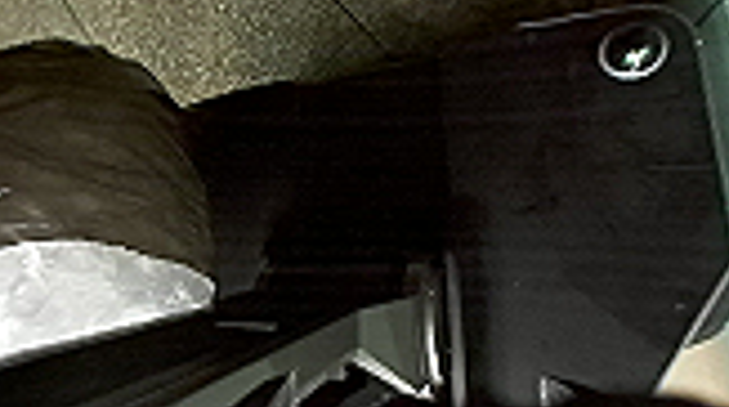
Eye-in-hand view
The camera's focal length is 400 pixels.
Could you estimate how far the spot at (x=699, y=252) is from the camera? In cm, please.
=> 32.9 cm
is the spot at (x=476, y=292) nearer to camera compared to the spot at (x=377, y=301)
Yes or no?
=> no
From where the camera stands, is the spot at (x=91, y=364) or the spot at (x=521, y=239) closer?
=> the spot at (x=91, y=364)
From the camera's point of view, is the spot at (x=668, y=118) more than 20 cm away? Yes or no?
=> yes
